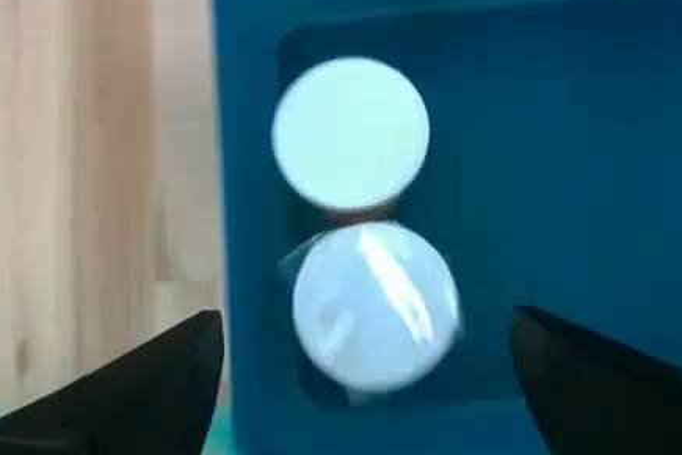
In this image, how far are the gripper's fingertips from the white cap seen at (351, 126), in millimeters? 65 millimeters
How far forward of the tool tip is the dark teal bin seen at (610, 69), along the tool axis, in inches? 5.1 inches
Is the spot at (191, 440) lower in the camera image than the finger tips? yes
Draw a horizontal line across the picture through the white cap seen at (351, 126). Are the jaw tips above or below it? below
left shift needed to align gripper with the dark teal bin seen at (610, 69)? no
